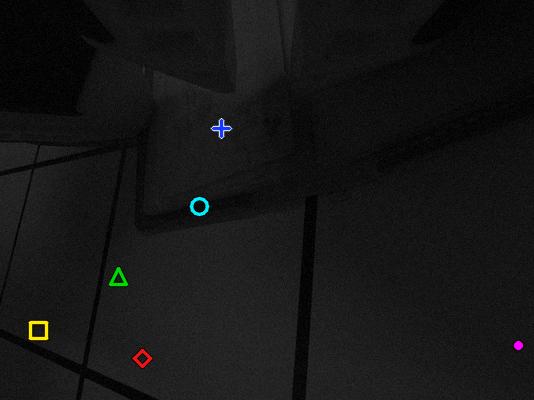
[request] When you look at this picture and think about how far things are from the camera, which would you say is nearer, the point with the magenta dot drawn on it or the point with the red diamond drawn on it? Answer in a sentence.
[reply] the point with the magenta dot drawn on it
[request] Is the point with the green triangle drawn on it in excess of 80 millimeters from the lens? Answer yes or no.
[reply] Yes.
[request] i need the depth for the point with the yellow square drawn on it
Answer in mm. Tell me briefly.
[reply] 163 millimeters, roughly.
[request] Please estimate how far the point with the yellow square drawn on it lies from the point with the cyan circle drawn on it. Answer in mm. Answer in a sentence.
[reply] They're about 119 millimeters apart.
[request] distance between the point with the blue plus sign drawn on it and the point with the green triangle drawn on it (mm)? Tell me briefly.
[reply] 78 millimeters or so.
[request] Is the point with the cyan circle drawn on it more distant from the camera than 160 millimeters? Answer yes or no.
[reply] No.
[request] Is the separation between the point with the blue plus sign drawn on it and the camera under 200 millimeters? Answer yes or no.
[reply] Yes.
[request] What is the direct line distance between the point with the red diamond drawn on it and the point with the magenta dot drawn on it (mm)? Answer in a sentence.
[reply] It comes to 113 millimeters.
